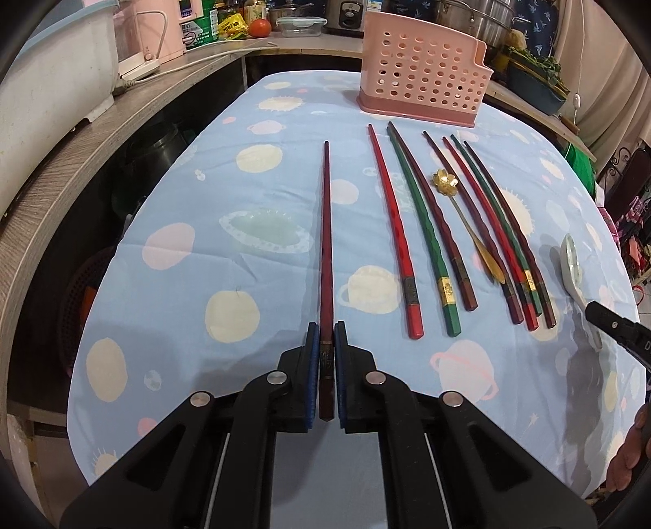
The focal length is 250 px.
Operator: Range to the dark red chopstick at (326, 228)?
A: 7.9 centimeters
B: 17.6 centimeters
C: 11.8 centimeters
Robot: B: 17.6 centimeters
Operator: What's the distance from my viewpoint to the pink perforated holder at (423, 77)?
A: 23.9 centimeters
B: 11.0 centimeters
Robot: A: 23.9 centimeters
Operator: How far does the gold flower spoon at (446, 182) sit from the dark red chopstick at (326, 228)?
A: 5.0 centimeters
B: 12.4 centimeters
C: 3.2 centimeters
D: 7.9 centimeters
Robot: B: 12.4 centimeters
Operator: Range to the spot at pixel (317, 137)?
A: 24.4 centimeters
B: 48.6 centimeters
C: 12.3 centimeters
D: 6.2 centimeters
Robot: A: 24.4 centimeters
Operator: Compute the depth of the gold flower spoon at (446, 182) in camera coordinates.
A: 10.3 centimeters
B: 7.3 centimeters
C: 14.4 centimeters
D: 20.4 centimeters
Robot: D: 20.4 centimeters
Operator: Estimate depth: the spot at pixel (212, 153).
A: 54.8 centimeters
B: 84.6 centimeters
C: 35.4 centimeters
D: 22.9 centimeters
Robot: D: 22.9 centimeters
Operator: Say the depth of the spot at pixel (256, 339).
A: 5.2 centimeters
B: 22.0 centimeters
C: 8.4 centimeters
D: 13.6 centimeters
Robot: D: 13.6 centimeters
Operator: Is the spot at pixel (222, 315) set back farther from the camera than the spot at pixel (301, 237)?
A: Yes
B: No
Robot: B: No
